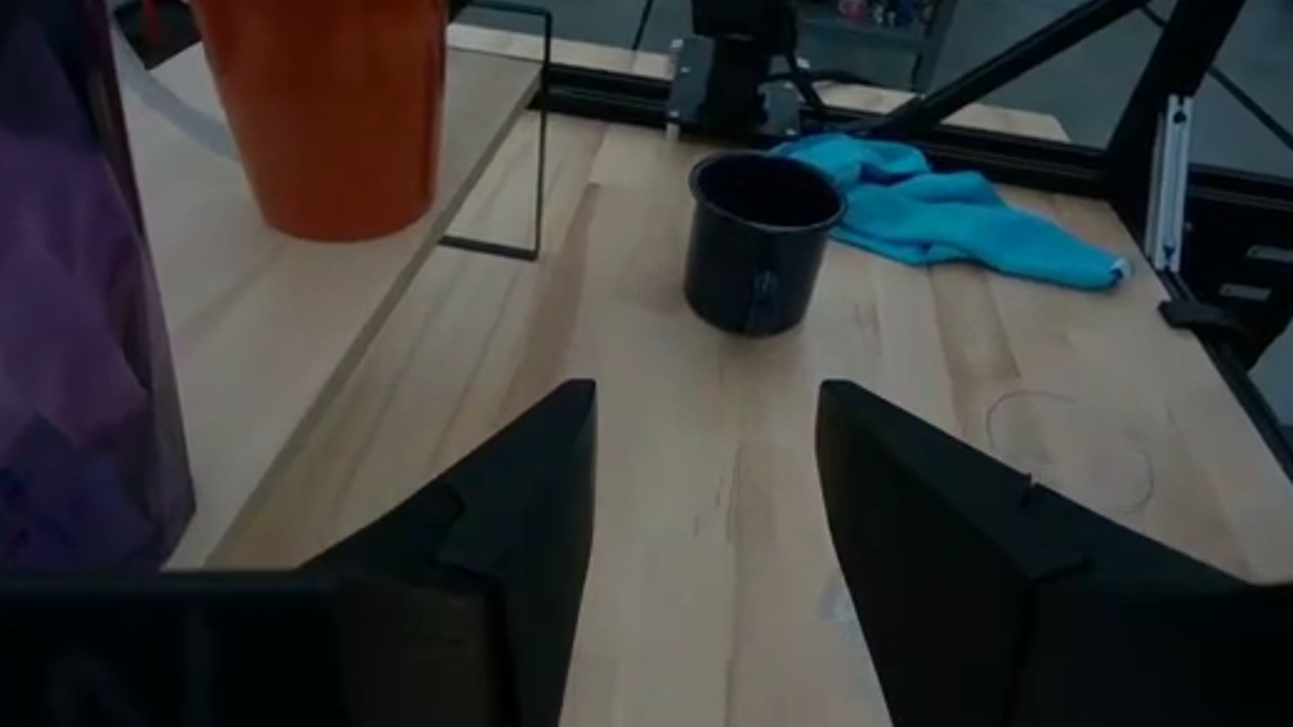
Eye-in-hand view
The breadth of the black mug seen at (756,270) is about 9 cm.
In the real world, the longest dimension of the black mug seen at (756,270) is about 13 cm.
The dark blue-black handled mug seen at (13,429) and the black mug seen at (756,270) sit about 41 cm from each other.
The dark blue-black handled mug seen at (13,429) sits 15 cm from the camera.
